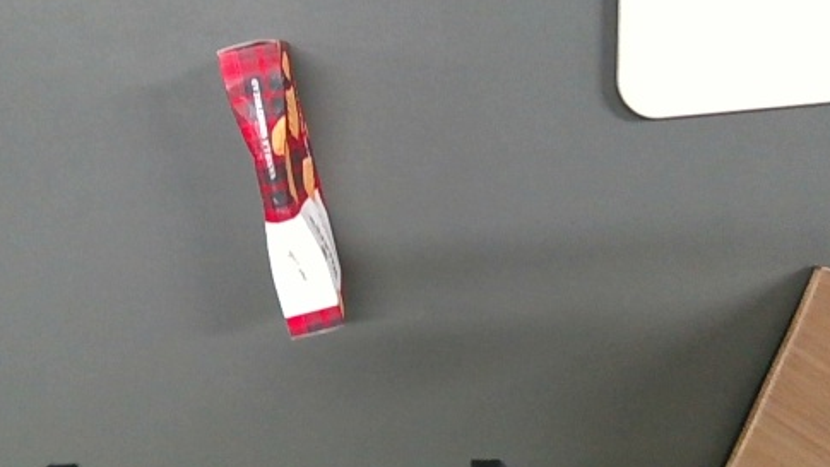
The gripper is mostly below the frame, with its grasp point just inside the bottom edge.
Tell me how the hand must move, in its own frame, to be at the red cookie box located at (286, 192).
left: 1.0 cm, up: 4.2 cm, forward: 33.3 cm
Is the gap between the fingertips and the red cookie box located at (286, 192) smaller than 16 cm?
no
